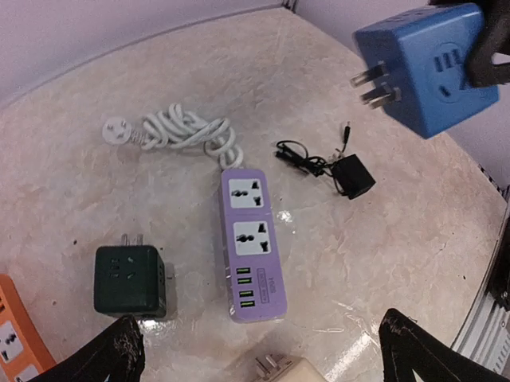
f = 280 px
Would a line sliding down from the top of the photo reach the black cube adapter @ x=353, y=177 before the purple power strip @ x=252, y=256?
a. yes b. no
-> a. yes
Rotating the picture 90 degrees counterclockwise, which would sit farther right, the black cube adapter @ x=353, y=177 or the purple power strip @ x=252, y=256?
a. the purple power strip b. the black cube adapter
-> a. the purple power strip
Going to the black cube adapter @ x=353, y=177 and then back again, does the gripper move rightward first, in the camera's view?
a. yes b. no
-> a. yes
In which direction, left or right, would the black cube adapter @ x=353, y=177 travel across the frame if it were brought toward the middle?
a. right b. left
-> b. left
